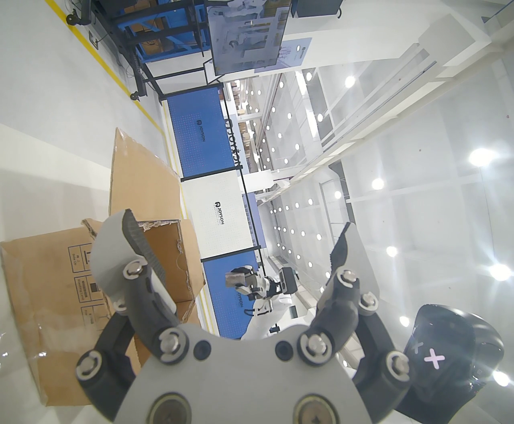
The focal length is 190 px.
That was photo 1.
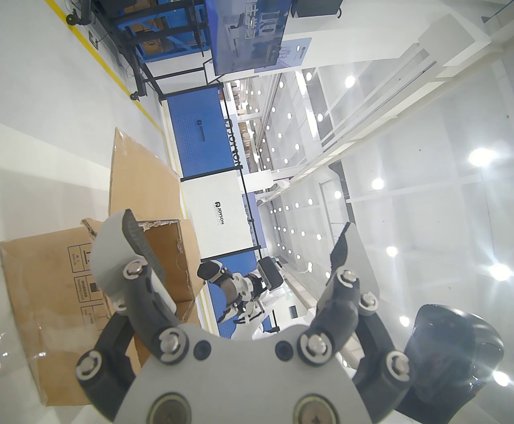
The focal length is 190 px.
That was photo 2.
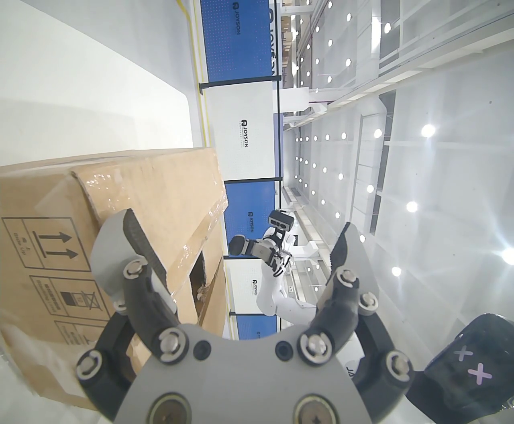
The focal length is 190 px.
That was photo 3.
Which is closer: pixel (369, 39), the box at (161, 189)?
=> the box at (161, 189)
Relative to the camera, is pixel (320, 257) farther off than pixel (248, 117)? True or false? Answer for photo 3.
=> true
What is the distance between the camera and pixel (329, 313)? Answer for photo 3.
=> 0.07 meters
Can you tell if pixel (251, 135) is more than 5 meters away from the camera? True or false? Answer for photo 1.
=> true
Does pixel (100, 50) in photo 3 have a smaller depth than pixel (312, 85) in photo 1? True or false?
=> true
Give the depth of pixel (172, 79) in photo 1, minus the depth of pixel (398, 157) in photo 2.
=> -0.72 meters
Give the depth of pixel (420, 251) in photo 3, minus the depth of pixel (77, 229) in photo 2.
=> 3.43 meters
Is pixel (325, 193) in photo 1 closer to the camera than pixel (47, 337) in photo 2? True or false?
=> false
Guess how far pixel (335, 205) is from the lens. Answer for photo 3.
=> 5.94 meters
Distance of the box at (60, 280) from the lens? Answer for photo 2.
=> 0.22 meters
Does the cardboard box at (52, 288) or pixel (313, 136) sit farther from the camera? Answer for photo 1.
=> pixel (313, 136)
